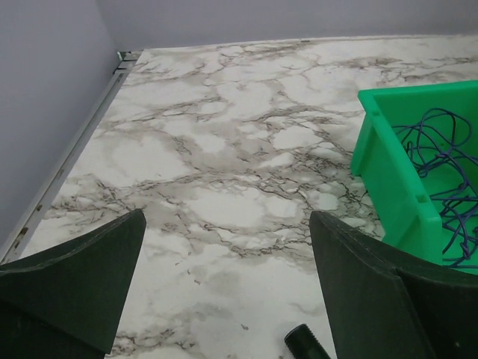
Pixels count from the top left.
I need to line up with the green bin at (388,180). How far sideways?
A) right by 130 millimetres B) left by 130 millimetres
A
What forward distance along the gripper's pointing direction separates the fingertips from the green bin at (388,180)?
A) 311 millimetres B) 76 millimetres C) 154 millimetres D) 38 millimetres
B
